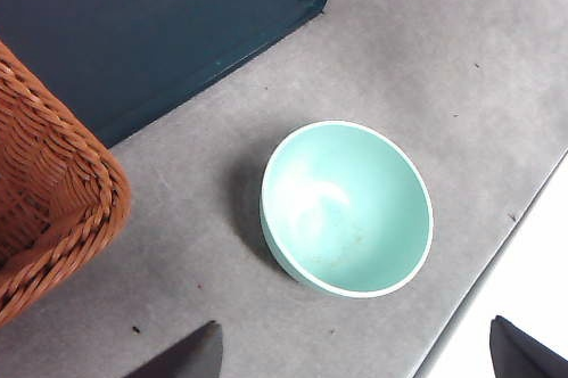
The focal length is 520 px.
Q: depth from camera for the wicker basket at x=57, y=190
Give it in mm. Digits only.
A: 278
Q: Align with the wicker basket at x=57, y=190: left or right?
A: left
